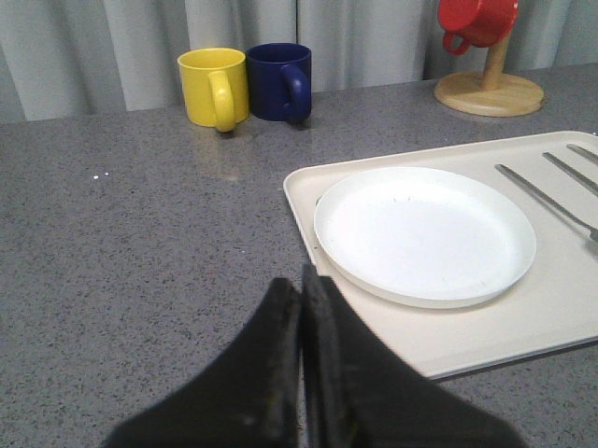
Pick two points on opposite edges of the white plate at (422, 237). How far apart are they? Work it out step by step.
True size ≈ 18.2 cm
Edges: (314, 219), (534, 255)
Apparent size = √((534 - 314)² + (255 - 219)²) = 223 px
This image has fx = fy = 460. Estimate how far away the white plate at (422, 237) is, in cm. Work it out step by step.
Depth = focal length · true size / apparent size = 460 · 18.2 / 223 = 37.5 cm
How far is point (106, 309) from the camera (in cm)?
35.2
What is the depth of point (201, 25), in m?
0.623
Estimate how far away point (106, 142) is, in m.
0.585
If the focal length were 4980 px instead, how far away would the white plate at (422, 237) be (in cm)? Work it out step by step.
Depth = focal length · true size / apparent size = 4980 · 18.2 / 223 = 406.4 cm
